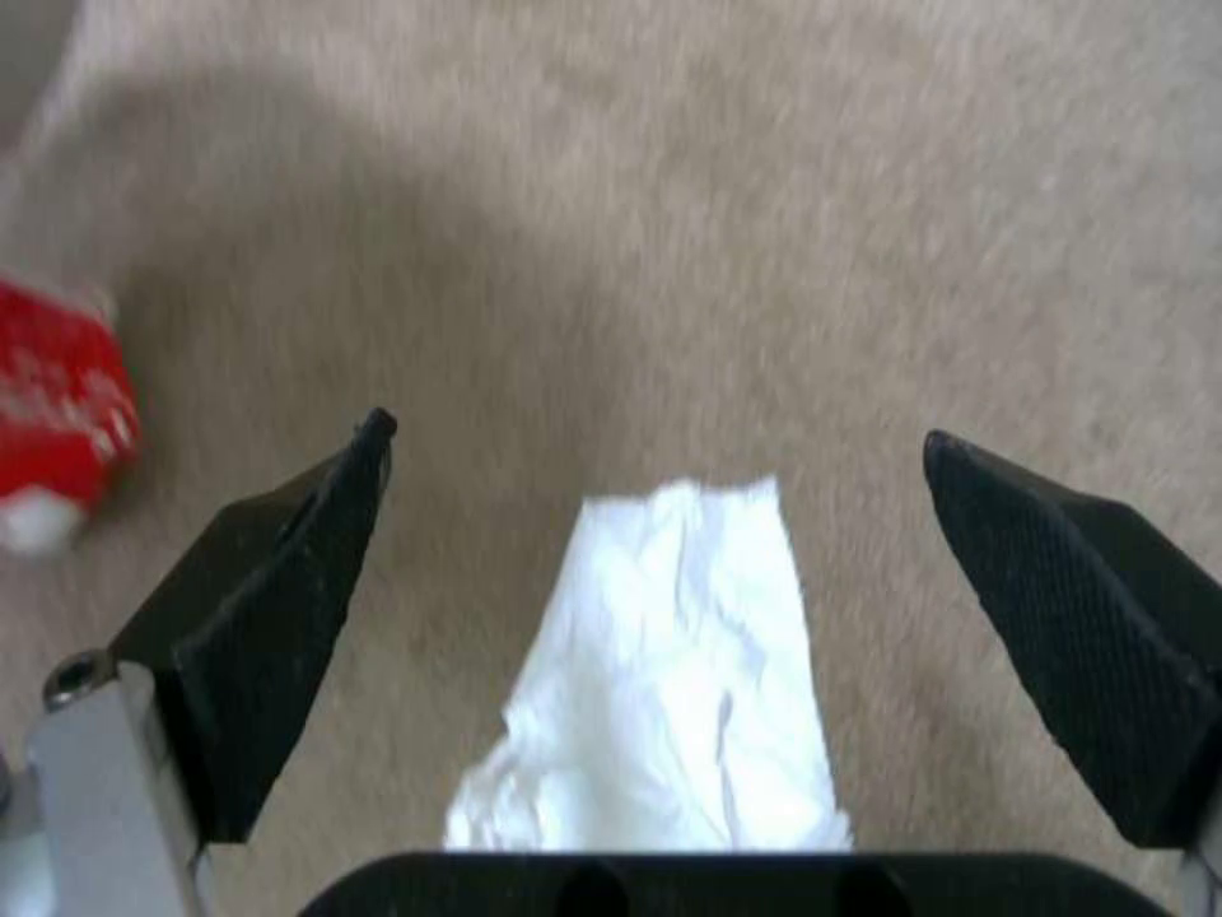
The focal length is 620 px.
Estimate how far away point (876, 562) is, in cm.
19.8
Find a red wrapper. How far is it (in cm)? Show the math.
Pixel: (57, 413)
Edge pixels: (70, 297), (70, 539)
Apparent size = 539 − 297 = 242 px
Physical size ≈ 8.4 cm
Distance from the camera = focal length × physical size ÷ apparent size = 620 × 8.4 ÷ 242 = 21.5 cm
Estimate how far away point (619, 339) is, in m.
0.238
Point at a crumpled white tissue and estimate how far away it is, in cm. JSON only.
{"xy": [662, 688], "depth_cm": 17.9}
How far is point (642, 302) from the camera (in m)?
0.246
